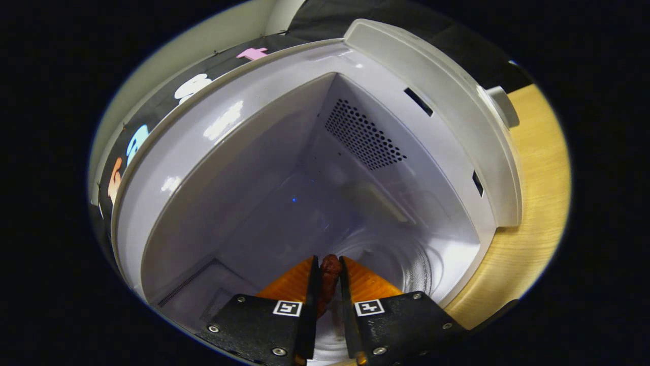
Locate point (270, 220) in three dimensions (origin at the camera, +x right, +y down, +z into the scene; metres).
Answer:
(-0.102, 0.070, 0.277)

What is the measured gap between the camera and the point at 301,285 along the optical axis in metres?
0.083

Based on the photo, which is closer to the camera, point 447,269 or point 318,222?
point 447,269

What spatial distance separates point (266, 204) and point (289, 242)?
0.306 feet

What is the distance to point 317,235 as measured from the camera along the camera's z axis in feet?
0.975

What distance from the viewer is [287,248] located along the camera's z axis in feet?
0.934

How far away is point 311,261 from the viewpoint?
0.115m

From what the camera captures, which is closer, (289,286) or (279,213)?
(289,286)

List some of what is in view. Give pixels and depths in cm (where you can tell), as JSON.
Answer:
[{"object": "glass turntable", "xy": [406, 259]}, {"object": "perforated vent", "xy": [363, 137]}, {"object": "food", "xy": [329, 277], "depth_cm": 10.2}]

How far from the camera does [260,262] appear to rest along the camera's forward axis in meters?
0.270

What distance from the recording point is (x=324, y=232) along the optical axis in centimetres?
30.0

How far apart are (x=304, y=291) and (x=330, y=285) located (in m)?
0.029

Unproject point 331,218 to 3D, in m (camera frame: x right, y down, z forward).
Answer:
(0.010, 0.069, 0.306)

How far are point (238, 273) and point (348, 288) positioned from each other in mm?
291

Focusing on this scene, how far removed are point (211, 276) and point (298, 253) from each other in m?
0.197

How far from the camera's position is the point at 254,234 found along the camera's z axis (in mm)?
268

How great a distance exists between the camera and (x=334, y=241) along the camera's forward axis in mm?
294
